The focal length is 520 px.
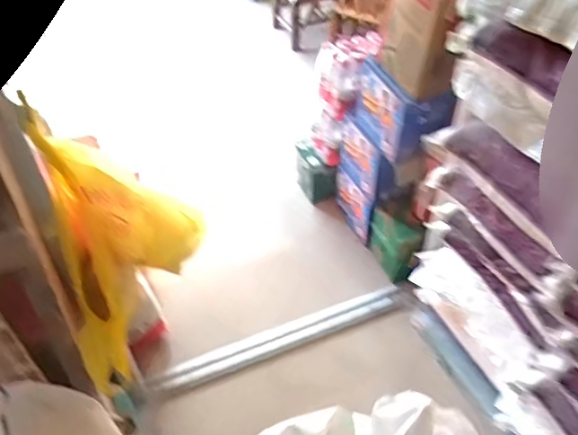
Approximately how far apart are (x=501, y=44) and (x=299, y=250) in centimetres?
109.2

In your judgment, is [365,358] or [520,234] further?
[365,358]

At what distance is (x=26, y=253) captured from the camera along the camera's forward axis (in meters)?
0.803

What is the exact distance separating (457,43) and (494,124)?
0.184 m

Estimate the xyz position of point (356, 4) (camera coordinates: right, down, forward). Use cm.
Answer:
(34.7, -109.2, 264.1)

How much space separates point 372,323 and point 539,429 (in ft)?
1.930

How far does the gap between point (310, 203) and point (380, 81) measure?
0.651 metres

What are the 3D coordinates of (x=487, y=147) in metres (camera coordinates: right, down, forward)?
(0.422, -0.148, 1.093)

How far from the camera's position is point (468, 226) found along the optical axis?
1.237 metres

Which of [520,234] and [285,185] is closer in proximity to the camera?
[520,234]

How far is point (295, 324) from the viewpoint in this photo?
5.671ft

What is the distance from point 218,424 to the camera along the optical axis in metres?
1.509

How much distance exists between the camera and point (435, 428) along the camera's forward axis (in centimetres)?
47.3

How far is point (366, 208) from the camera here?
182.2 cm

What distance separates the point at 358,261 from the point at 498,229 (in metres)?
0.853

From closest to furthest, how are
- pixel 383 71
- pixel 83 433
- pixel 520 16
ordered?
pixel 520 16, pixel 83 433, pixel 383 71

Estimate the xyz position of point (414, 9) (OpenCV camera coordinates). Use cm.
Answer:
(30.9, -51.3, 127.4)

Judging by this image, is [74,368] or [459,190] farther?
[459,190]

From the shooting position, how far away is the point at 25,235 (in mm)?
791

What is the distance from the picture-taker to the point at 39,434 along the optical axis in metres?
0.927

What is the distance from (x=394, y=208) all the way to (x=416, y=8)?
68.4 cm

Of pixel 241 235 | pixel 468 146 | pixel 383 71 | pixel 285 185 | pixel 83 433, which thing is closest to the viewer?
pixel 83 433

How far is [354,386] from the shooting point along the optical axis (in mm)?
1624
